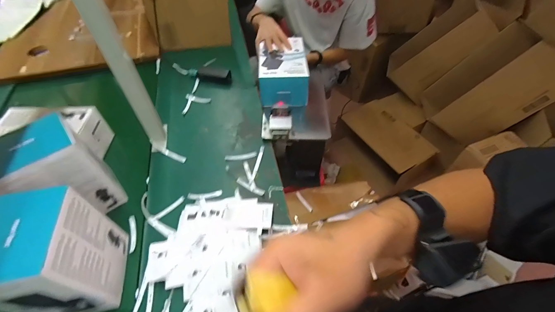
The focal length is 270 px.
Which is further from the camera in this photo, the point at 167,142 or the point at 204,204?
the point at 167,142

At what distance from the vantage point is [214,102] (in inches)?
35.77

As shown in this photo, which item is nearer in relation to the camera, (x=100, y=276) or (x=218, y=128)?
(x=100, y=276)

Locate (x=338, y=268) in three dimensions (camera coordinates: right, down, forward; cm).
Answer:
(4.5, 8.3, 19.6)

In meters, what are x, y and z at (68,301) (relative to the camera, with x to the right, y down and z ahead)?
(-0.355, 0.248, 0.454)

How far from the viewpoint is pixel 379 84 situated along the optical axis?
1.85 metres

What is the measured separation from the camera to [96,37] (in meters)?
0.54

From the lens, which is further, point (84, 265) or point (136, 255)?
point (136, 255)

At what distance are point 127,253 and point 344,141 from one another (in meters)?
1.37

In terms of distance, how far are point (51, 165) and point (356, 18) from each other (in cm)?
110.6

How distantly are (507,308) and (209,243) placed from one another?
0.50 meters

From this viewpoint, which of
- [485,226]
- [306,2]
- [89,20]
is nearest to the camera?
[485,226]

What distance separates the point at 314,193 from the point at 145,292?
55.3 cm

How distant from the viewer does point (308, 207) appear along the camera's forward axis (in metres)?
0.87

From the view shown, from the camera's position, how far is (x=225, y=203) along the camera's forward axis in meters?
0.67

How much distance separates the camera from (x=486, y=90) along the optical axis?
1323 mm

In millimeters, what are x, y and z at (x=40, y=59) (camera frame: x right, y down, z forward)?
(-911, -369, 1024)

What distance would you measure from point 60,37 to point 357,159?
1.59 metres

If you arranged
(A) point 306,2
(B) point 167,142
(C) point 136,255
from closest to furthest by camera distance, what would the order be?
(C) point 136,255 → (B) point 167,142 → (A) point 306,2

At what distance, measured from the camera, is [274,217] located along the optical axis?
652 mm

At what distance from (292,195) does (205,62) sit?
0.61 metres

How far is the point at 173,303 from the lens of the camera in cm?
54.0

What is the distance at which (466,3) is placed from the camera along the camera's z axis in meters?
1.31
